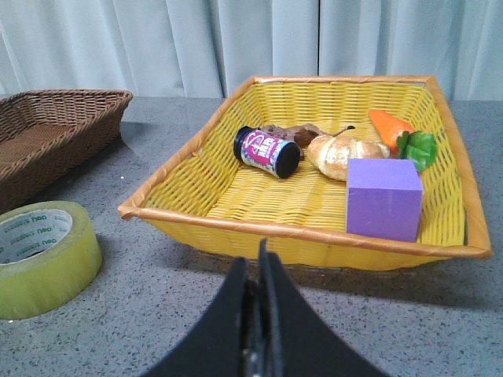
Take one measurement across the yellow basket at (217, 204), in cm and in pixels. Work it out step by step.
Physical span ≈ 29.7 cm
Edge pixels: (155, 173), (472, 173)
Span in the image = 472 - 155 = 317 px
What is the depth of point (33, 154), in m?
0.459
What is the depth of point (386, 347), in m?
0.282
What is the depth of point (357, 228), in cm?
35.0
